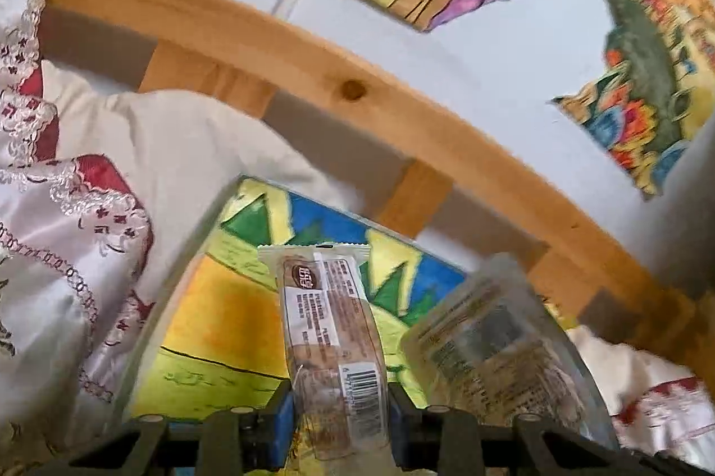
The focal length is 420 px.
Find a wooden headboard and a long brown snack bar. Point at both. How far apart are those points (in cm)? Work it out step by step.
Wooden headboard: pixel (220, 47), depth ≈ 30.2 cm
Long brown snack bar: pixel (332, 343), depth ≈ 15.7 cm
Gap in the image plane ≈ 24.9 cm
Depth gap = 30.2 - 15.7 = 14.5 cm
Straight-line distance = √(gap in the image plane² + depth gap²) = √(24.9² + 14.5²) = 28.8 cm
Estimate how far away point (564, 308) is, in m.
0.480
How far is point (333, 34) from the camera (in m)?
0.359
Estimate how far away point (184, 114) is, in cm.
29.4
